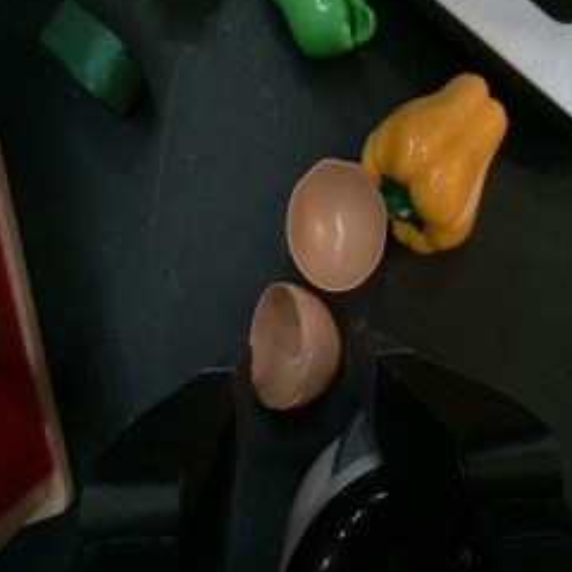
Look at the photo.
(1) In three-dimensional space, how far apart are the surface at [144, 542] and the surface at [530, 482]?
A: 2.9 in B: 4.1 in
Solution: A: 2.9 in
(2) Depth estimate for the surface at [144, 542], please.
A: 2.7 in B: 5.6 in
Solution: A: 2.7 in
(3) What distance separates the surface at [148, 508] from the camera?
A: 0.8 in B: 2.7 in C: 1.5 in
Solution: B: 2.7 in
